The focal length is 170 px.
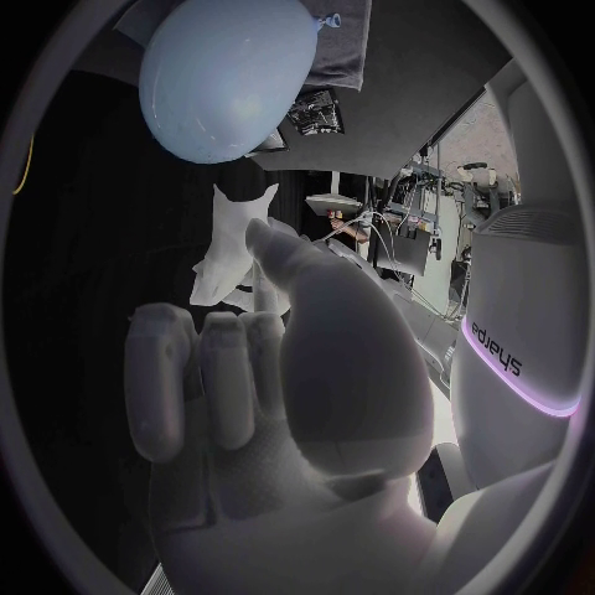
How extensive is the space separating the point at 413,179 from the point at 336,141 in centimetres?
133.2

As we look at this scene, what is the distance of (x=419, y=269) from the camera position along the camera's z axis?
1.21m

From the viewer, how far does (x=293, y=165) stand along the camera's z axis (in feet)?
2.02

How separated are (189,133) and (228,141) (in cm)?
4.0

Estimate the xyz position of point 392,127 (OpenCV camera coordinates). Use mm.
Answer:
(238, -328, 277)

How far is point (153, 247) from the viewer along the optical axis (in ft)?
1.66

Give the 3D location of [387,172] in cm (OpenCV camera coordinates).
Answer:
(36.2, -38.4, 51.3)

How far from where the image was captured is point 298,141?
1.432 ft

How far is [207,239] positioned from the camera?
809 mm

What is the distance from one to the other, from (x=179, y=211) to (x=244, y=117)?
69.4 cm

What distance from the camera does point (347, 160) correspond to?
1.666 feet

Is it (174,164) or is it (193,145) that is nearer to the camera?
(193,145)

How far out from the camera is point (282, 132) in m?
0.39

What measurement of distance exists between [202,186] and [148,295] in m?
0.50

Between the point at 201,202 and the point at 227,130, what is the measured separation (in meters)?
0.77

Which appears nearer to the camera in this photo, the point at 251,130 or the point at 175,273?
the point at 251,130

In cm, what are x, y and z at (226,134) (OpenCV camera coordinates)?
(-6.3, -12.4, 12.2)

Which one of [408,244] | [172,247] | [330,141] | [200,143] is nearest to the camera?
[200,143]

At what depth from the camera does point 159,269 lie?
0.55 m

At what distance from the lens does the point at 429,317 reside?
0.38 metres

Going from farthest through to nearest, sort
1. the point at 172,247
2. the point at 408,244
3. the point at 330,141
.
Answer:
1. the point at 408,244
2. the point at 172,247
3. the point at 330,141

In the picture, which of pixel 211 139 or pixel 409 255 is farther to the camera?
pixel 409 255

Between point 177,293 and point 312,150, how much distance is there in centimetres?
73.2
